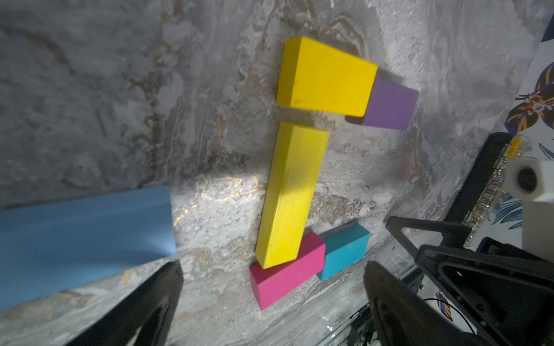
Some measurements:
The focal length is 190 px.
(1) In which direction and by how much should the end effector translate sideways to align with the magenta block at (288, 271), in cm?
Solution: About 1.1 centimetres to the right, I think.
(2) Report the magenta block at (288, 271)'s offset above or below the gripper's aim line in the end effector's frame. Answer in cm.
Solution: It's 4.1 centimetres down.
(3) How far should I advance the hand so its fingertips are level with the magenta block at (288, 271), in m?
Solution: Close to 0.030 metres.
